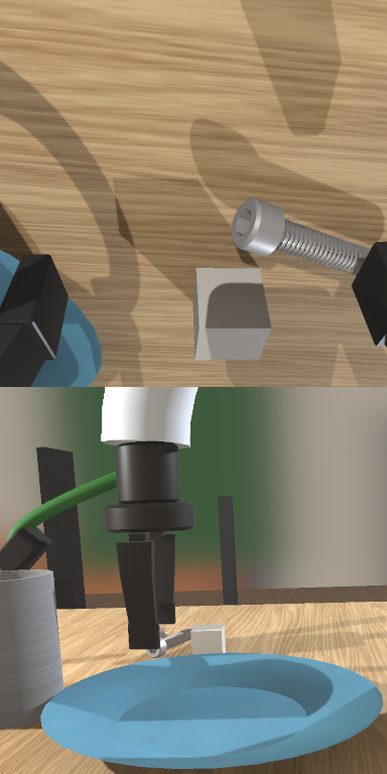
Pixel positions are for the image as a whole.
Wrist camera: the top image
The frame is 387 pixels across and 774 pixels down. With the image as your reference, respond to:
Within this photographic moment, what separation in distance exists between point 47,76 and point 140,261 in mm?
87

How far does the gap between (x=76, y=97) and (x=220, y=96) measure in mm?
42

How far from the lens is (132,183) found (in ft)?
0.43

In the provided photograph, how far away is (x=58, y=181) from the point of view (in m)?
0.13

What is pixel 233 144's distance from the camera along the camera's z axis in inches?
4.83

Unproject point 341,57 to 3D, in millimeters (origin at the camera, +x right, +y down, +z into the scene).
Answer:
(40, -37, 104)

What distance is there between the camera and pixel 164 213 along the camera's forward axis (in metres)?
0.14

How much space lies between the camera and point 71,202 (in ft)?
0.45

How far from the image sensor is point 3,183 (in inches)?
5.13

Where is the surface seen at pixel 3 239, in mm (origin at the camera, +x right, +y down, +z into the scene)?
(-76, 18, 150)

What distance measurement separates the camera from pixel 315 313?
7.79 inches

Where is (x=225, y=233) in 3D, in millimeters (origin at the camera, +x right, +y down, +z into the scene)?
(13, 16, 152)

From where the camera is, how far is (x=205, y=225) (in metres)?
0.15

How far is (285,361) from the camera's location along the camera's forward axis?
0.779 feet

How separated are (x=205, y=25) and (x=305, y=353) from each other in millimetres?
202
